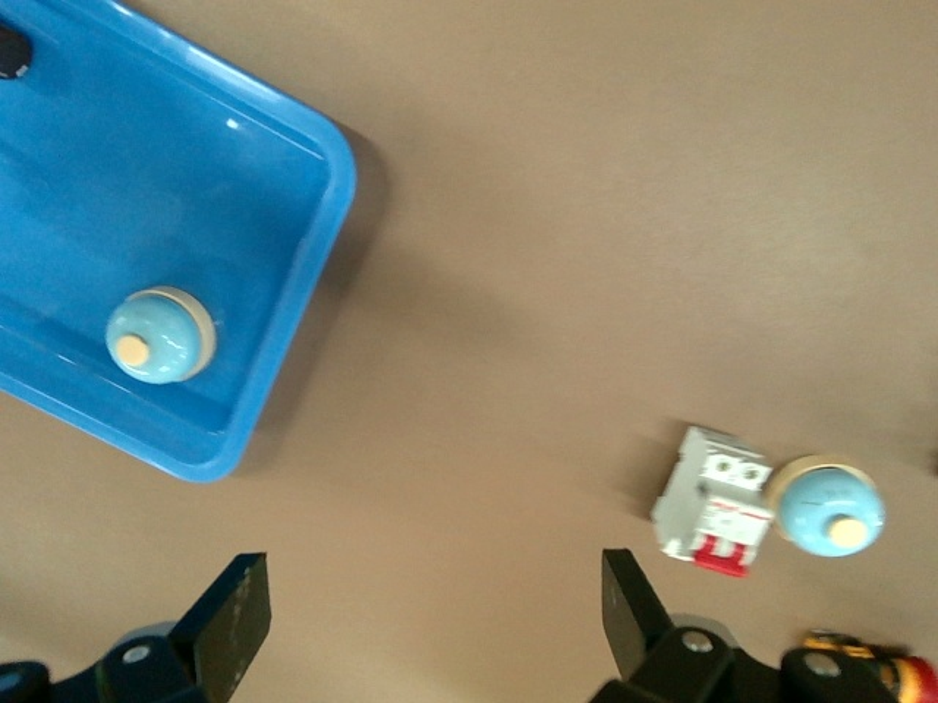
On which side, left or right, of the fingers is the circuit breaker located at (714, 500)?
right
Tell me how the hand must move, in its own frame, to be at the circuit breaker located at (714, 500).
right by 5.9 inches, down by 1.6 inches and forward by 6.0 inches
